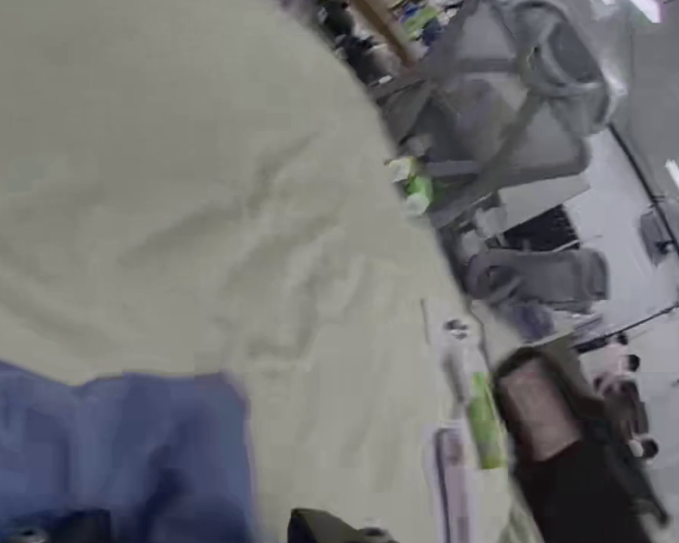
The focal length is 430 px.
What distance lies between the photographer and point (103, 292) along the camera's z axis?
0.610 ft

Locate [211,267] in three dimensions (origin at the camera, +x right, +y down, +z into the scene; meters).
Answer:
(-0.082, -0.003, 0.268)

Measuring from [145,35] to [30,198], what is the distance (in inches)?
9.84

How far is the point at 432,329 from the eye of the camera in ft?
2.175

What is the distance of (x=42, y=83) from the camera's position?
0.666 ft

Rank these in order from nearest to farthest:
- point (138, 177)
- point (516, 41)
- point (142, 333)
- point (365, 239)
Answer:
point (142, 333), point (138, 177), point (365, 239), point (516, 41)

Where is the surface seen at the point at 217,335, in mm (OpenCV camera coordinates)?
(-72, 38, 247)

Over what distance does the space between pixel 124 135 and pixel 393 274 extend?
0.424 m

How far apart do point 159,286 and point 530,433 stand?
0.651ft

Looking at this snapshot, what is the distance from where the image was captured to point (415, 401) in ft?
1.611

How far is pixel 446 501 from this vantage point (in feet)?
1.533

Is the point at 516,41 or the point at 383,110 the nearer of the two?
the point at 516,41

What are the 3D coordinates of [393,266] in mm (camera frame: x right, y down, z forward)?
(79, -7, 625)

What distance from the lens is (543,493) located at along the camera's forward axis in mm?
152

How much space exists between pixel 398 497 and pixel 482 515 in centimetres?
29.0

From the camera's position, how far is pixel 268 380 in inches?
10.72

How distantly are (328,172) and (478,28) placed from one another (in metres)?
0.759

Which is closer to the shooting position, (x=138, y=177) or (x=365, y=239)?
(x=138, y=177)

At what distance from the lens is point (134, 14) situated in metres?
0.338

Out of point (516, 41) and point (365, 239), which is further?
point (516, 41)

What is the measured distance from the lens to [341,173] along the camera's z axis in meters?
0.606

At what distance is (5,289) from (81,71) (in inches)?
7.15

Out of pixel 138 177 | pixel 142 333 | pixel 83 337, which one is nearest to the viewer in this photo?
pixel 83 337
